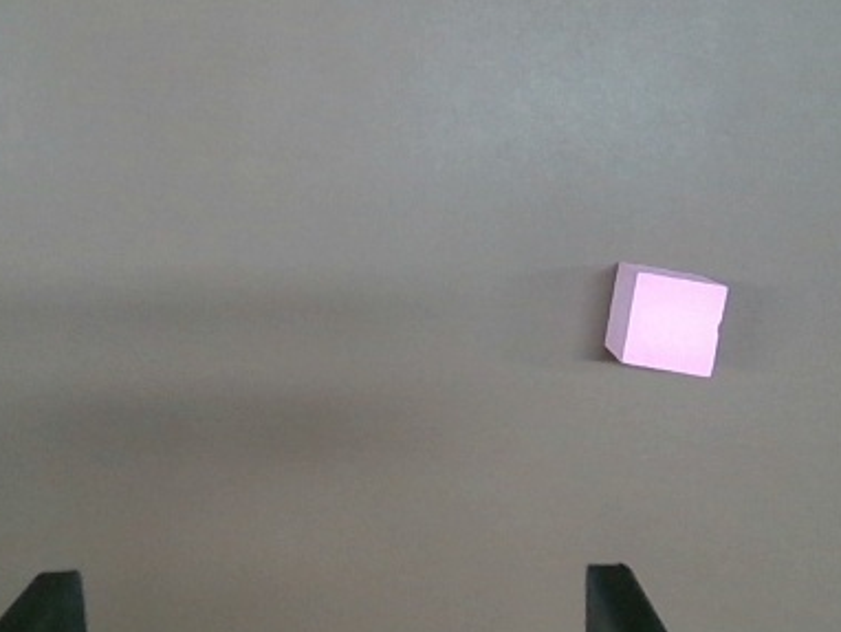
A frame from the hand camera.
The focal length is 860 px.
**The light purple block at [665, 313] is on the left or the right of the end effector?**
Right, as far as I can tell.

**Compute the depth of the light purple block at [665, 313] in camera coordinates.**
It's about 567 mm away.

